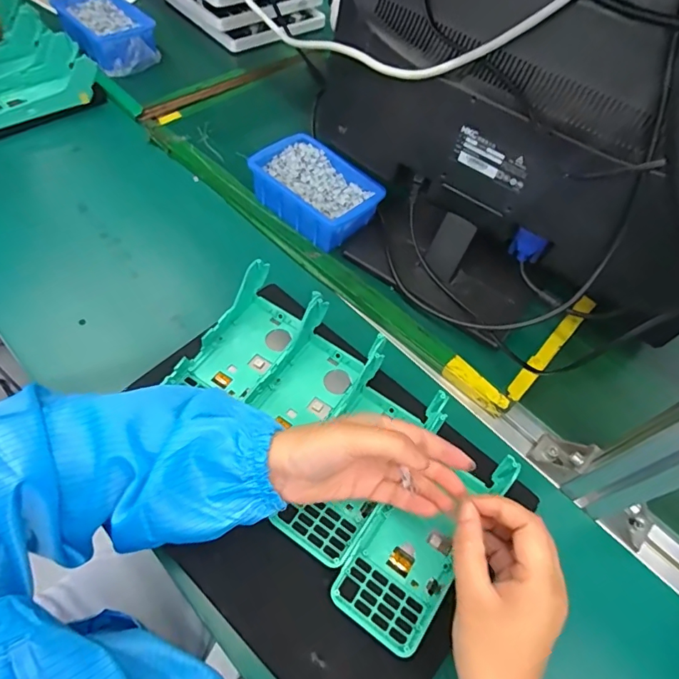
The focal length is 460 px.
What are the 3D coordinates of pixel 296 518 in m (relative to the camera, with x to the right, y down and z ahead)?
(-0.036, 0.150, 0.388)

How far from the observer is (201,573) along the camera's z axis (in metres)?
0.36

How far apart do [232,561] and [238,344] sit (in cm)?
20.2

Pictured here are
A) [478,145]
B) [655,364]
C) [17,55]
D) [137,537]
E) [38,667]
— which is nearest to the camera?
[38,667]

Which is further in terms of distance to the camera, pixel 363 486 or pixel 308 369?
pixel 308 369

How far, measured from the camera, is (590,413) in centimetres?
49.9

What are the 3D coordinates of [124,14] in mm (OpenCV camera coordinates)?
(-342, -516, 736)

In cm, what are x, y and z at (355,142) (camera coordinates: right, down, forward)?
(1.8, -22.7, 53.3)

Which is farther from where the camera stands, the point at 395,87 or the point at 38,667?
the point at 395,87

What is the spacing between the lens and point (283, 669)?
33.7 centimetres

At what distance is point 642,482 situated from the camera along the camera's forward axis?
358 millimetres

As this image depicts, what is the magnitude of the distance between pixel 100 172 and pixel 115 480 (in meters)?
0.51

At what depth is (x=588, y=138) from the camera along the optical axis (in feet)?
1.28

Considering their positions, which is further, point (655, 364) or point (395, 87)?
point (655, 364)

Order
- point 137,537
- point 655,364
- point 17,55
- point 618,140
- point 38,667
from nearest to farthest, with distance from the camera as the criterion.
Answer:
point 38,667 → point 137,537 → point 618,140 → point 655,364 → point 17,55

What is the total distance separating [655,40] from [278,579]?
497 millimetres

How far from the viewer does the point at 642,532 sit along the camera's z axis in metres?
0.41

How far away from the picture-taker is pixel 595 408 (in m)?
0.50

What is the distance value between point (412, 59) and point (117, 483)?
44.5cm

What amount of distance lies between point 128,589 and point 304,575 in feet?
1.06

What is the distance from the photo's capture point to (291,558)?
36.8cm

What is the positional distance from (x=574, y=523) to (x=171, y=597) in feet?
1.54

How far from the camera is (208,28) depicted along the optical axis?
2.534ft
